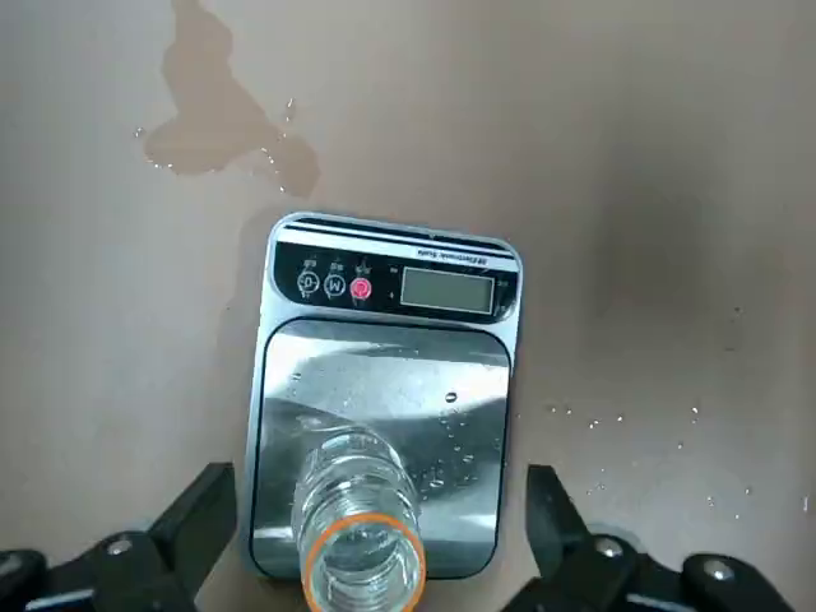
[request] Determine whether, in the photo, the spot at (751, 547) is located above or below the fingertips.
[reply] Below
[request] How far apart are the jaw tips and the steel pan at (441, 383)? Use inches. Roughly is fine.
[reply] 5 inches
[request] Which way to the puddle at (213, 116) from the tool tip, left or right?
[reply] Left
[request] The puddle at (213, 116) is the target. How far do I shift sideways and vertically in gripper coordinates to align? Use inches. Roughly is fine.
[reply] 4 inches to the left / 6 inches up
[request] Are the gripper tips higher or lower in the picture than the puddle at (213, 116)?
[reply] Lower
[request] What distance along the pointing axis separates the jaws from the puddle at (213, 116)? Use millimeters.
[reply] 142 millimeters
